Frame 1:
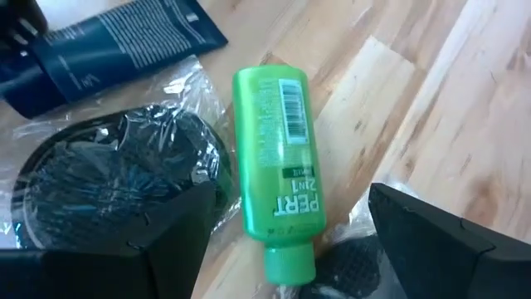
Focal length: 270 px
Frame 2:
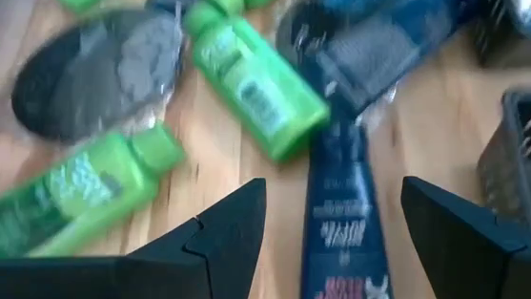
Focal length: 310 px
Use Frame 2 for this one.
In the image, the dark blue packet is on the right.
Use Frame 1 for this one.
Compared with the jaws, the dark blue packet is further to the left in the image.
